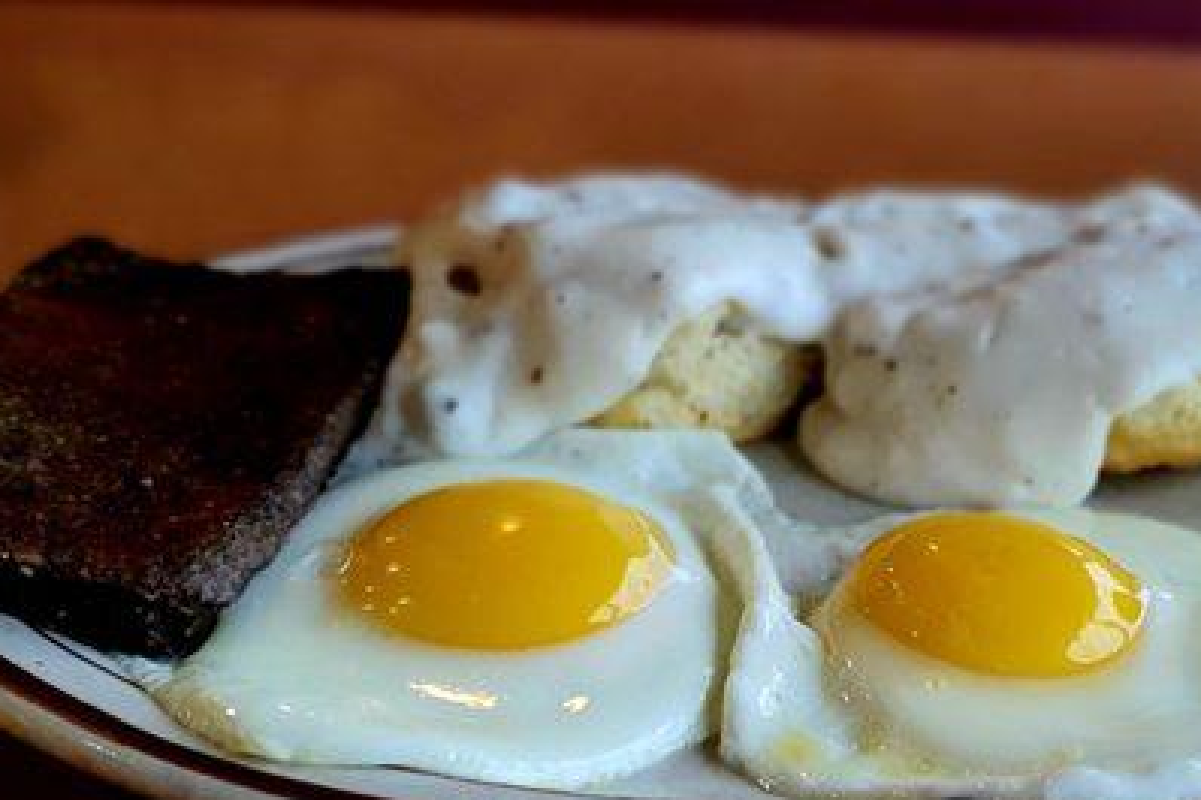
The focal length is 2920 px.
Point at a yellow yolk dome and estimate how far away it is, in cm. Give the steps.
Position in the image: (505, 566)
Opposite edges: (339, 575), (671, 556)
Span in pixels = √((671 - 339)² + (575 - 556)²) = 333 px
Physical span ≈ 4.4 cm
Distance from the camera = focal length × physical span / span in pixels = 2920 × 4.4 / 333 = 38.6 cm
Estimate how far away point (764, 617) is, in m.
0.38
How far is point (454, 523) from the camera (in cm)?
39.0
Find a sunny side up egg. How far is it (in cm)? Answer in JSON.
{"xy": [1072, 668], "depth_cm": 37.4}
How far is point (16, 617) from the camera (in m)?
0.37
